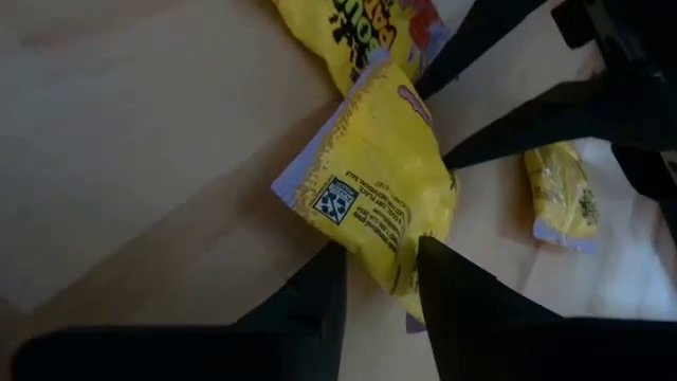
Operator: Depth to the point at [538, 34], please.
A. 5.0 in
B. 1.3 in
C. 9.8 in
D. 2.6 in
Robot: C
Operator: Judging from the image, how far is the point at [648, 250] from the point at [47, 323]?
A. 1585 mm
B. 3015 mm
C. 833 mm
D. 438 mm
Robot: D
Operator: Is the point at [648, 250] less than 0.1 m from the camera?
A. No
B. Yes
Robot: A
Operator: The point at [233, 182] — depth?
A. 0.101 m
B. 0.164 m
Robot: A
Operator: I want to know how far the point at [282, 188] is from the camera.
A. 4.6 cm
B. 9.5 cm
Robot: B
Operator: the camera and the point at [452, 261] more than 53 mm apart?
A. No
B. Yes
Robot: B
